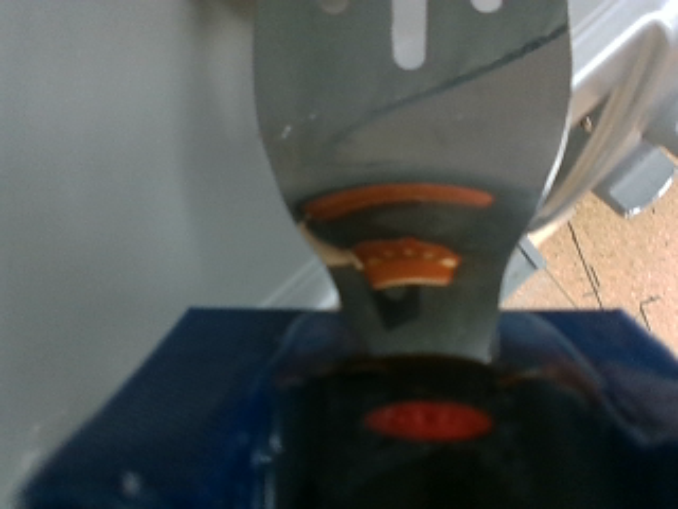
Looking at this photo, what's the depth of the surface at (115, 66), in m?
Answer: I'd estimate 0.153 meters.
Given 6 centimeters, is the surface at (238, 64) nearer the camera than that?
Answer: no
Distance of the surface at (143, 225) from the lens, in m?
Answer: Its depth is about 0.149 meters.
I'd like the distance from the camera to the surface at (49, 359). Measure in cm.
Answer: It's about 14.5 centimeters away.
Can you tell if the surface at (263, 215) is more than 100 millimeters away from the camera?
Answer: yes
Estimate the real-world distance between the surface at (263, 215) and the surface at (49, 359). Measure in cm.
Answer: About 5.7 centimeters.
